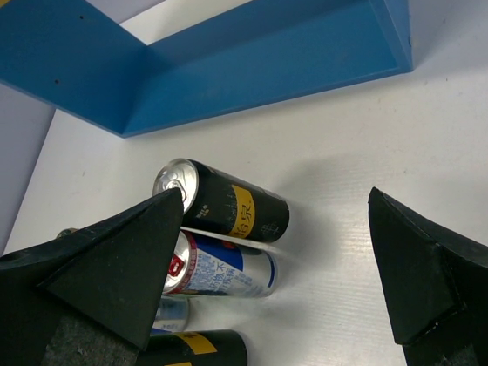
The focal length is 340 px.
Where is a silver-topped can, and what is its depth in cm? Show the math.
Position in the image: (207, 266)
Edge pixels: (217, 295), (230, 242)
Apparent size = √((230 - 217)² + (295 - 242)²) = 55 px
Actual size ≈ 4.7 cm
Depth = focal length × actual size / apparent size = 340 × 4.7 / 55 = 29.1 cm
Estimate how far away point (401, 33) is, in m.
0.340
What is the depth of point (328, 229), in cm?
35.7
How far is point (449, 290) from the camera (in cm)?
7.4
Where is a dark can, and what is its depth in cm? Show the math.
Position in the image: (223, 205)
Edge pixels: (210, 231), (232, 177)
Apparent size = √((232 - 210)² + (231 - 177)²) = 58 px
Actual size ≈ 5.1 cm
Depth = focal length × actual size / apparent size = 340 × 5.1 / 58 = 29.9 cm
